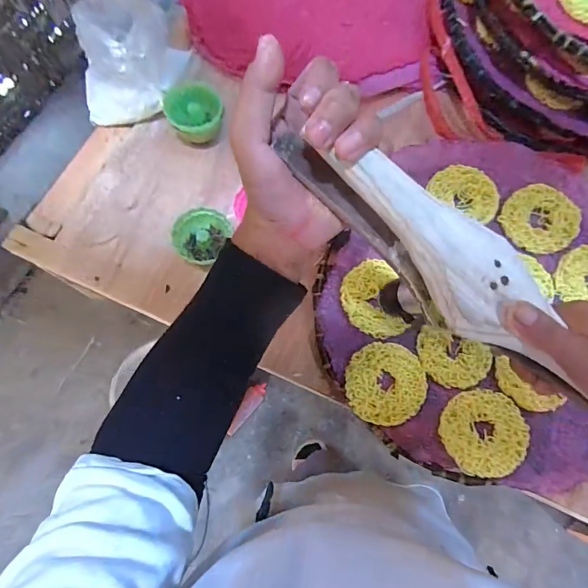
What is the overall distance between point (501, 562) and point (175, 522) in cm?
122.6

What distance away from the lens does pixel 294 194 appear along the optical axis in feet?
0.823

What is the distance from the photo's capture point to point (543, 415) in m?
0.353

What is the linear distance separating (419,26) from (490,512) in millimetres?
1247

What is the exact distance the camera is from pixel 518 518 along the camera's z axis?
108.6 cm

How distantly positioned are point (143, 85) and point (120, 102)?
0.031m

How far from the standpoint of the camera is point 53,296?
0.692 metres

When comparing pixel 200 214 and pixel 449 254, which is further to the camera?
pixel 200 214

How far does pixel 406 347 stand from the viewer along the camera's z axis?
1.253ft

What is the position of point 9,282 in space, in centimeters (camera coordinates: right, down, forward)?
(-41.1, -1.5, 60.6)

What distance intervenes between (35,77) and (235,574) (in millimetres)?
713

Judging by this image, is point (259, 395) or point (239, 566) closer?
point (239, 566)

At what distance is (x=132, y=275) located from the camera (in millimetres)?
427

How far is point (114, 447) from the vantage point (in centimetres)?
29.1

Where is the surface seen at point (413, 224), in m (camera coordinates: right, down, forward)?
(0.071, -0.040, 0.226)

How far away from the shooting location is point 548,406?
0.351m

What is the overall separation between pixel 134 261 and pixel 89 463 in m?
0.223

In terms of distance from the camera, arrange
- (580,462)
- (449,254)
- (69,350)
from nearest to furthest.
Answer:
(449,254), (580,462), (69,350)

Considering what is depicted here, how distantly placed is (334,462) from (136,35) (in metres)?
1.176

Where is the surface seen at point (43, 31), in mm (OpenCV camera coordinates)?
(-355, -372, 612)

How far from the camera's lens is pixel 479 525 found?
3.588 ft

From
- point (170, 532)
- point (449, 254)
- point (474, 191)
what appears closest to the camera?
point (449, 254)

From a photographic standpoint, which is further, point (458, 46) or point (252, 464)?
point (252, 464)
